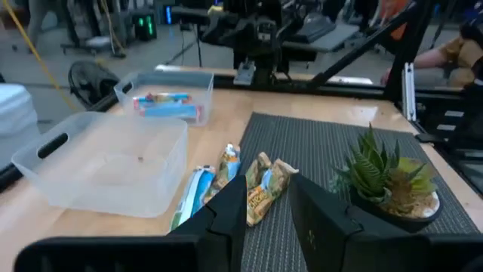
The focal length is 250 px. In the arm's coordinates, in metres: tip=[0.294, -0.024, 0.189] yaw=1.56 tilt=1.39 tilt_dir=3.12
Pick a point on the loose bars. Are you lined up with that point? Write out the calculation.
Loose bars: at (266, 198)
Spot straight below the gripper: below the picture
Offset right in the picture ≈ 0.030 m
Offset up in the picture ≈ 0.175 m
Picture right, in the arm's axes = (cos(yaw), sin(yaw)) = (cos(1.56), sin(1.56)) = (0.011, 1.000)
Picture up, in the arm's axes = (-sin(yaw), cos(yaw)) = (-1.000, 0.011)
Move = offset right × picture right + offset up × picture up = 0.030 × (0.011, 1.000) + 0.175 × (-1.000, 0.011) = (-0.175, 0.032) m
Goal = tip + move = (0.294, -0.024) + (-0.175, 0.032) = (0.119, 0.008) m
Distance to move = √((-0.175)² + 0.032²) = 0.178 m
Lined up (within 0.02 m)? 0.178 ≥ 0.02, so no
